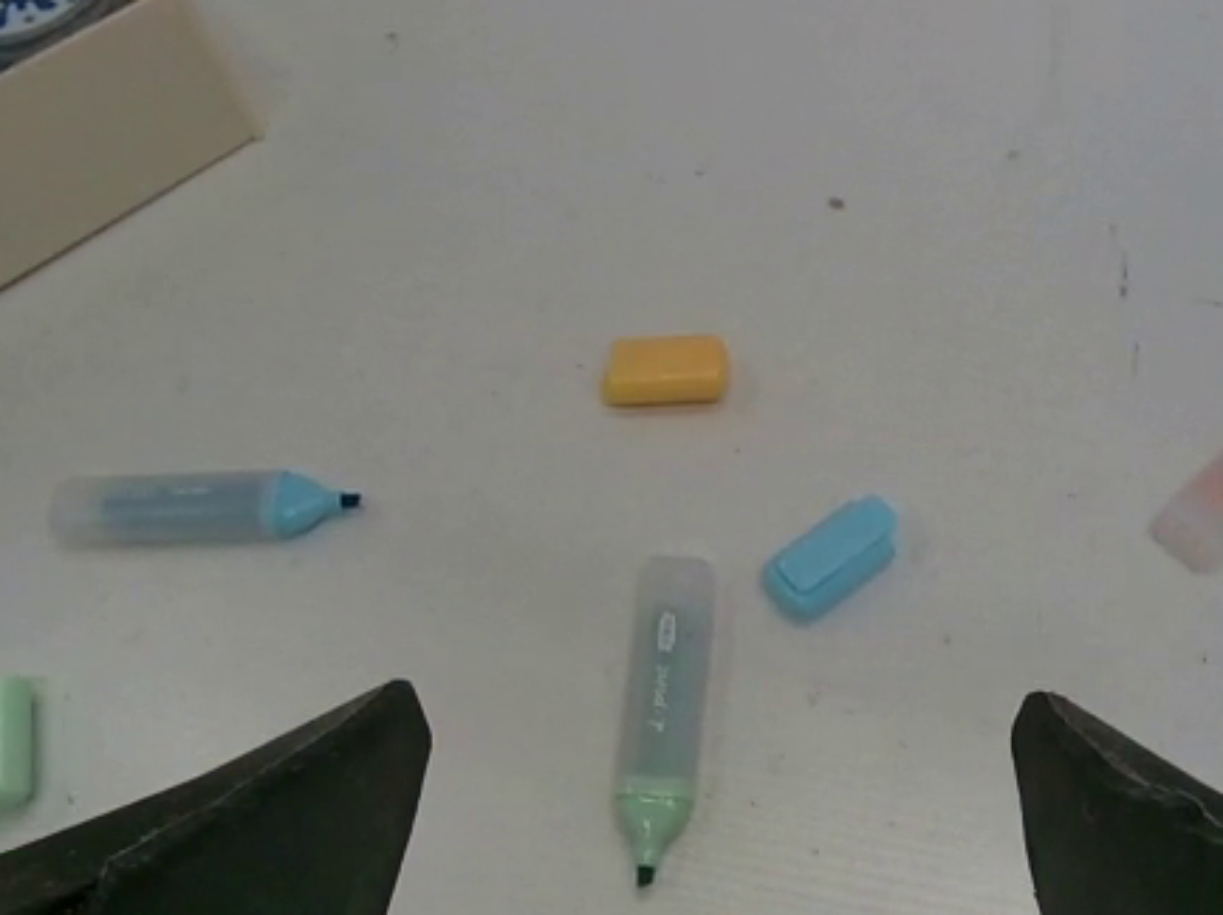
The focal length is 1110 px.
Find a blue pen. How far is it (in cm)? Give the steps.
Location: (238, 506)
Opposite edges: (51, 513), (359, 502)
Size in pixels = √((359 - 51)² + (513 - 502)²) = 308 px
Actual size ≈ 10.6 cm
Depth = focal length · actual size / size in pixels = 1110 · 10.6 / 308 = 38.2 cm
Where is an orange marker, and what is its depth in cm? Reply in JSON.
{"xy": [1218, 509], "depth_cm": 37.1}
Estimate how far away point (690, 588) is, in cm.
35.7
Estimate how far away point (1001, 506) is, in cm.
37.5
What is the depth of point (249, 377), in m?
0.40
